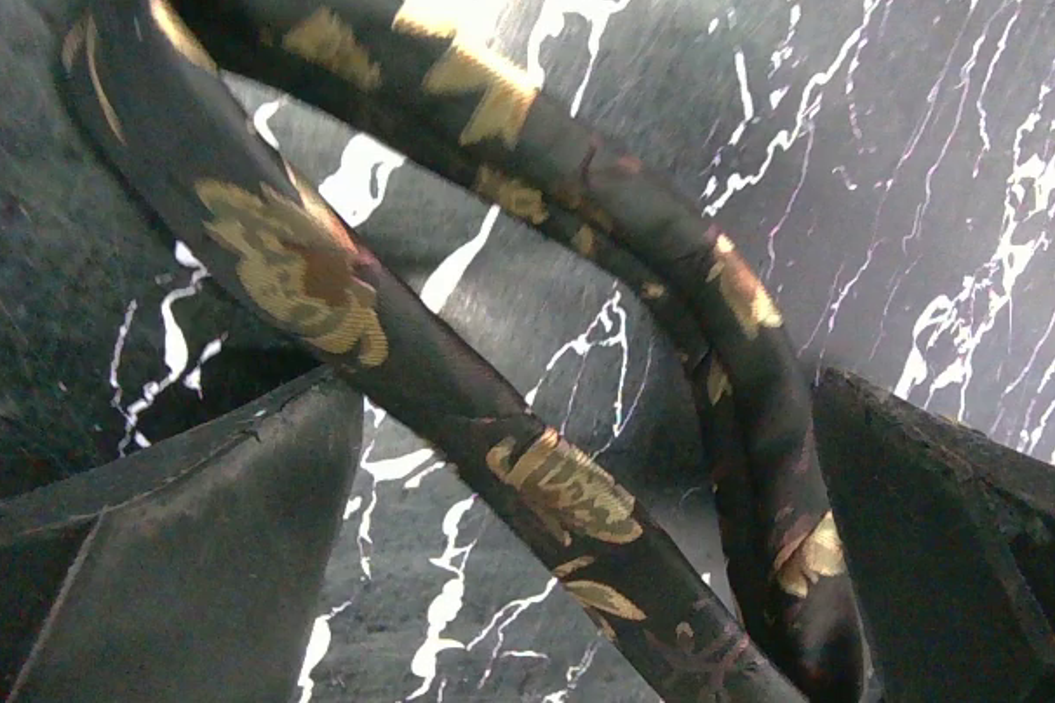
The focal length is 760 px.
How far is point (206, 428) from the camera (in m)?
0.10
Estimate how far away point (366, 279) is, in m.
0.12
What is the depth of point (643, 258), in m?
0.16
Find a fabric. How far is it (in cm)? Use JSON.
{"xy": [234, 6], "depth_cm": 11.2}
